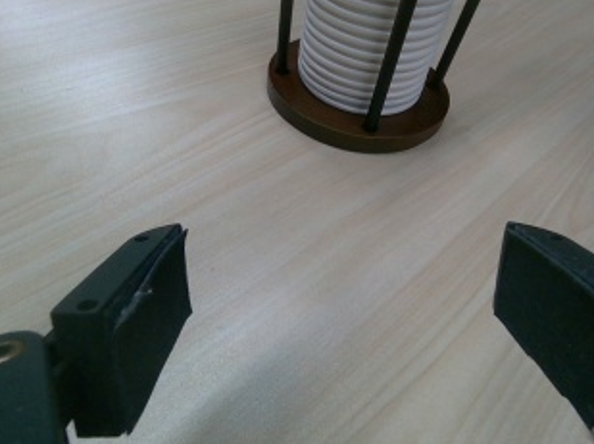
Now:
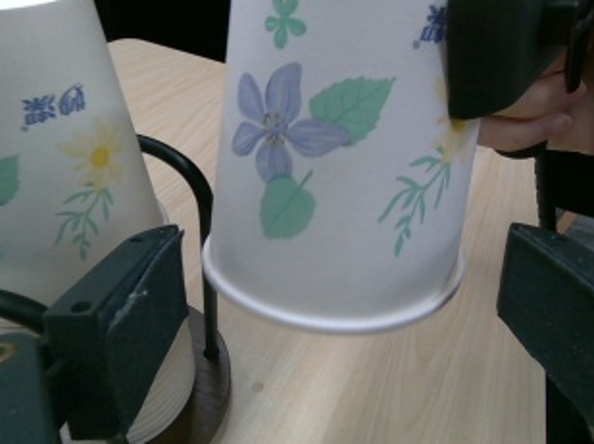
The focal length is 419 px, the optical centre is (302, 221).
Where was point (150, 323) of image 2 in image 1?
on the gripper
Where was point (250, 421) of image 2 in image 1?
[458, 146]
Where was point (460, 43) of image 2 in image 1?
moved
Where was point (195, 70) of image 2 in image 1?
out of view
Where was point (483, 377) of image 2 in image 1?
out of view
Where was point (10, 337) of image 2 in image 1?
on the gripper
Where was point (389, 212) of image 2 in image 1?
out of view
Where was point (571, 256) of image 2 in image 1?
on the gripper
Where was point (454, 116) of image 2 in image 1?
moved
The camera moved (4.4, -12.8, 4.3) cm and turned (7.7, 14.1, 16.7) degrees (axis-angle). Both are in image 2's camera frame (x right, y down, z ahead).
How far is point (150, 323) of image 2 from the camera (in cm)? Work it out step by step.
Same point in image 1: it moves with the camera, so can't triangulate
Estimated depth ≈ 7.7 cm
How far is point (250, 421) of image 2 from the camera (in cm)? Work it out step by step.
Same point in image 1: (458, 146)
Lens distortion: small
Corrected for the turn = (458, 146) rotated by (-7.7, -14.1, -16.7) degrees = (330, 181)
Shift in y = 181 - 421 = -240 px
Pixels from centre = 181 - 221 = -40 px
Depth = (focal length · move down - pixels from centre · move ahead) / shift = (419 · (-12.8) - (-40) · 4.3) / (-240) = (-5363.2 - (-172)) / (-240) = -5191.2 / (-240) = 21.6 cm
